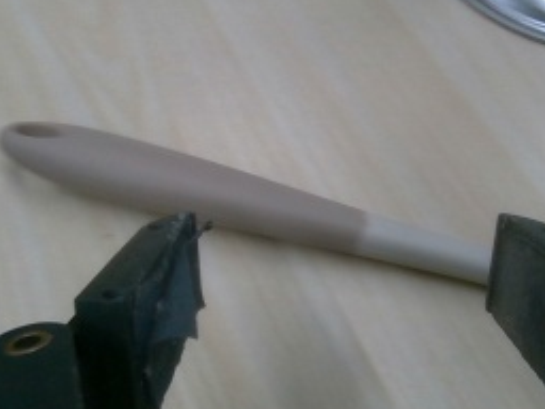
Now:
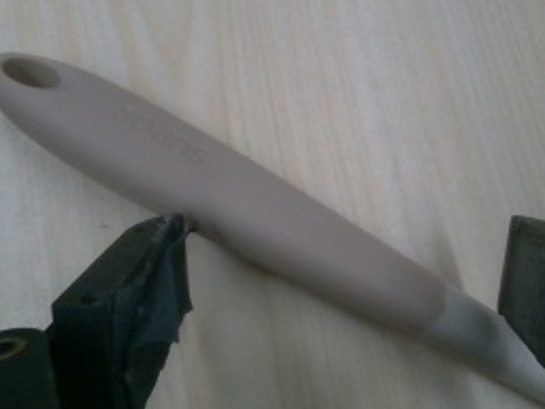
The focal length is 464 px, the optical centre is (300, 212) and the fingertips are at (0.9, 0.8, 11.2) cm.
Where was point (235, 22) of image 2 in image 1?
[172, 84]
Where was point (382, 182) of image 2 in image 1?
[305, 165]
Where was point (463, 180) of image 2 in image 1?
[358, 154]
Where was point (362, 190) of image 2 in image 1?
[292, 173]
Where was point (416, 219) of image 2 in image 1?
[334, 184]
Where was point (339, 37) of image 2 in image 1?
[249, 82]
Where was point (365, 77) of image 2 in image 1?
[273, 105]
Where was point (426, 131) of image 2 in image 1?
[324, 128]
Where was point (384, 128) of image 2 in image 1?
[295, 132]
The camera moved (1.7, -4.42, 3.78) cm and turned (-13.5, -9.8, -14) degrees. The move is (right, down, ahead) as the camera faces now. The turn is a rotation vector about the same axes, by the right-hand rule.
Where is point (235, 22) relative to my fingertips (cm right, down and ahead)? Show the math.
Match in image 1: (172, 84)
Lens distortion: small
Corrected for the turn = (172, 84) rotated by (13.5, 9.8, 14) degrees = (296, -59)
Shift in y = -59 - 22 = -81 px
Pixels from centre = -59 - 212 = -271 px
Depth = (focal length * move down - pixels from centre * move ahead) / shift = (464 * (-4.42) - (-271) * 3.78) / (-81) = (-2050.88 - (-1024.38)) / (-81) = -1026.5 / (-81) = 12.7 cm
Right of the camera = (x - centre x) * depth / focal length = (235 - 300) * 12.7 / 464 = -1.8 cm
Down from the camera = (y - centre y) * depth / focal length = (22 - 212) * 12.7 / 464 = -5.2 cm
From the fingertips = (right, down, depth) - fingertips = (-1.8, -5.2, 12.7) - (0.9, 0.8, 11.2) = (-2.7, -6.0, 1.5) cm
Is that point where the fingertips would close? no
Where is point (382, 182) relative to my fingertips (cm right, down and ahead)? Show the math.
Match in image 1: (305, 165)
Lens distortion: small
Corrected for the turn = (305, 165) rotated by (13.5, 9.8, 14) degrees = (414, 61)
Shift in y = 61 - 182 = -121 px
Pixels from centre = 61 - 212 = -151 px
Depth = (focal length * move down - pixels from centre * move ahead) / shift = (464 * (-4.42) - (-151) * 3.78) / (-121) = (-2050.88 - (-570.78)) / (-121) = -1480.1 / (-121) = 12.2 cm
Right of the camera = (x - centre x) * depth / focal length = (382 - 300) * 12.2 / 464 = 2.2 cm
Down from the camera = (y - centre y) * depth / focal length = (182 - 212) * 12.2 / 464 = -0.8 cm
From the fingertips = (right, down, depth) - fingertips = (2.2, -0.8, 12.2) - (0.9, 0.8, 11.2) = (1.3, -1.6, 1.0) cm
Is that point where the fingertips would close? maybe
